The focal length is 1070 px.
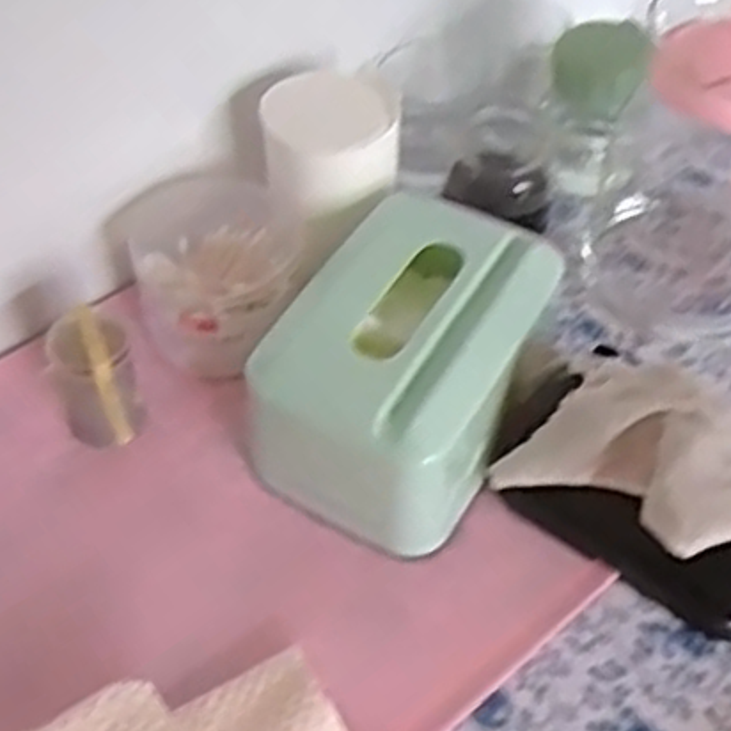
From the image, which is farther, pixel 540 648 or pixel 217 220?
pixel 217 220

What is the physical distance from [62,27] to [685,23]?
0.35m

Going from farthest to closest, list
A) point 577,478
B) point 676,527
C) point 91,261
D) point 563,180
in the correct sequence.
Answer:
point 563,180
point 91,261
point 577,478
point 676,527

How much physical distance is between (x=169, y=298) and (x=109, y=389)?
86 mm

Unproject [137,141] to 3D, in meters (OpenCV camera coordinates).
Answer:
(-0.147, -0.145, 0.667)

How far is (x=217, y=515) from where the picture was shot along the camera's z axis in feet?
1.98

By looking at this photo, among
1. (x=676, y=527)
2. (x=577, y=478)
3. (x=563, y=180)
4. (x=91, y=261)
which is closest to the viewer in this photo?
(x=676, y=527)

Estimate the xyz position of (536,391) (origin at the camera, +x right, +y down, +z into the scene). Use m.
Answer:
(0.092, 0.013, 0.597)

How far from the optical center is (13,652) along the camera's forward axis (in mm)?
551

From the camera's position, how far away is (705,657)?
565 mm

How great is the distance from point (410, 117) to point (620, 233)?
0.568 ft

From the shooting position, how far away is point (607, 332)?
2.316 feet

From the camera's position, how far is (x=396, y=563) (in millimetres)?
589

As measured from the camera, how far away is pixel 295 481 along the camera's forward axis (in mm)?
578

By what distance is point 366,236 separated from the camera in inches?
23.69

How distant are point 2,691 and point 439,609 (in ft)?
0.73

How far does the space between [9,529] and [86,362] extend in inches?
4.01

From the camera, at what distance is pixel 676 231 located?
2.462 feet

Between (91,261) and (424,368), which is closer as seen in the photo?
(424,368)

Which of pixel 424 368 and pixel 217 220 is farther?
pixel 217 220

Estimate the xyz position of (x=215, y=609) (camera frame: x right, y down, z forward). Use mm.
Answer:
(-79, 126, 568)

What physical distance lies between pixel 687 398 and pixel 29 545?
1.151 feet

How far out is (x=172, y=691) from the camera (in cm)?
53.2
